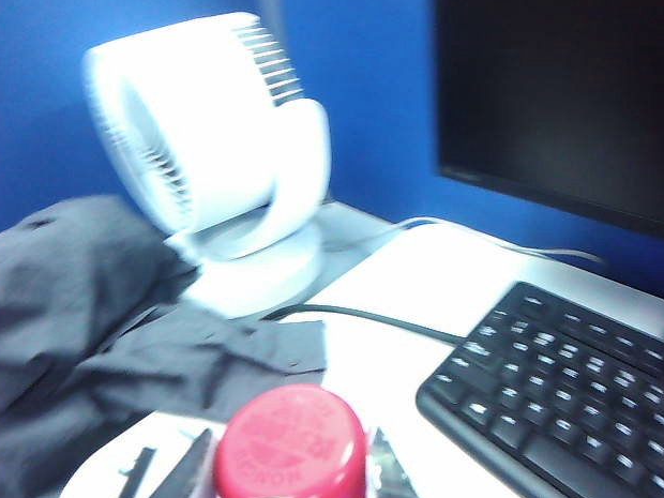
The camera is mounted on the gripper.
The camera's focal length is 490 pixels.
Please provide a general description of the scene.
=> The photo shows a white desk against a blue background, with a white fan, a crumpled dark grey cloth, a black keyboard and part of a dark screen. A round red cap is prominent at the bottom of the view. Thin cables run across the desk.
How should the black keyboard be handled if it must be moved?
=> It should be lifted gently by its edges, taking care not to press the keys or strain any attached cable.
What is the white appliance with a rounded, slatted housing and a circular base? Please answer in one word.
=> Fan
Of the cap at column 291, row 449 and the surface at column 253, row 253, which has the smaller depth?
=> The cap at column 291, row 449.
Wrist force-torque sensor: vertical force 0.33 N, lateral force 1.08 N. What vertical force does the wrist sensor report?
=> The wrist sensor reports a vertical force of 0.33 N.
